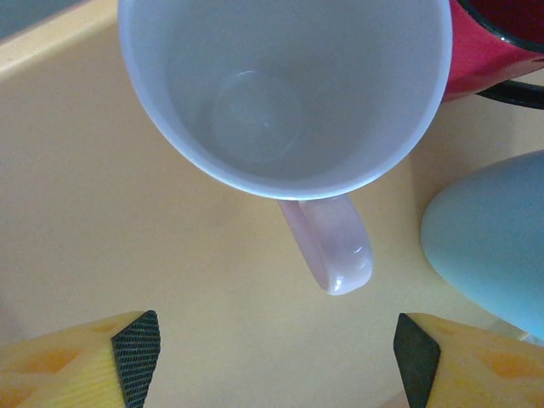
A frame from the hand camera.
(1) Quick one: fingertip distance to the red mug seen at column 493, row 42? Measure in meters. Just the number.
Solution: 0.11
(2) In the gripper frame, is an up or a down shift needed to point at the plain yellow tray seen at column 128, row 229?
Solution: down
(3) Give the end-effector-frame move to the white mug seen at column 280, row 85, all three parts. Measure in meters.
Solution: right by 0.00, then up by 0.04, then forward by 0.11
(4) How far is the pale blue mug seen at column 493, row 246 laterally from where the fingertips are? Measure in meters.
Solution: right by 0.08
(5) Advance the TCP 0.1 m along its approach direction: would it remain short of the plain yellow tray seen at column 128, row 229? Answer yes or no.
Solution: No.
